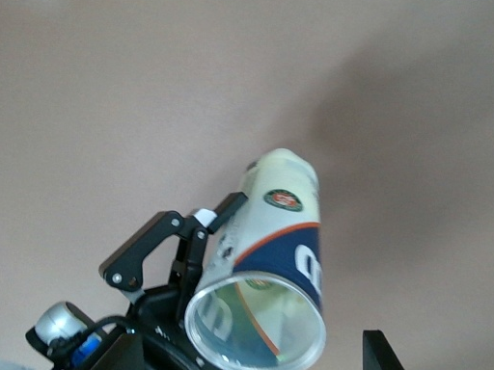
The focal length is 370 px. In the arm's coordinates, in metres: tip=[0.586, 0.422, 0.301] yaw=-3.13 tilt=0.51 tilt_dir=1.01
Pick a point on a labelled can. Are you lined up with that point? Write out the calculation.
Labelled can: pixel (253, 321)
Spot straight below the gripper: (344, 118)
Offset right in the image ≈ -0.012 m
Offset up in the image ≈ -0.029 m
Image right, in the arm's axes = (cos(yaw), sin(yaw)) = (cos(-3.13), sin(-3.13)) = (-1.000, -0.012)
Image up, in the arm's axes = (-sin(yaw), cos(yaw)) = (0.012, -1.000)
Move = offset right × image right + offset up × image up = -0.012 × (-1.000, -0.012) + (-0.029) × (0.012, -1.000) = (0.012, 0.029) m
New position = tip + move = (0.586, 0.422) + (0.012, 0.029) = (0.598, 0.451) m
Length of the move = √(0.012² + 0.029²) = 0.031 m
Lined up (within 0.02 m)? 0.031 ≥ 0.02, so no
